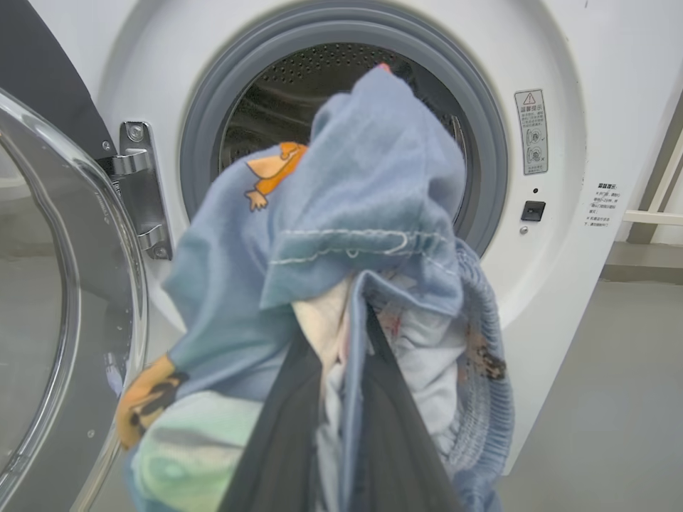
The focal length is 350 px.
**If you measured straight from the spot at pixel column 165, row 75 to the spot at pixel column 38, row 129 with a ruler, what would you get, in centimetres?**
It comes to 18 cm.

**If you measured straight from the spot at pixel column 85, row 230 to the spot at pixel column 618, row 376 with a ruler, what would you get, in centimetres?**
It comes to 96 cm.

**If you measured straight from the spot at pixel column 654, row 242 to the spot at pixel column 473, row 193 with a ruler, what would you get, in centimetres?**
It comes to 141 cm.

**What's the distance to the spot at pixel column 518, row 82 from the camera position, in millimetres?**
Approximately 305 mm.

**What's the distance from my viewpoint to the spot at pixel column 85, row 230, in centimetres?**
I'd estimate 21 cm.

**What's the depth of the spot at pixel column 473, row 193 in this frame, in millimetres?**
Its depth is about 359 mm.

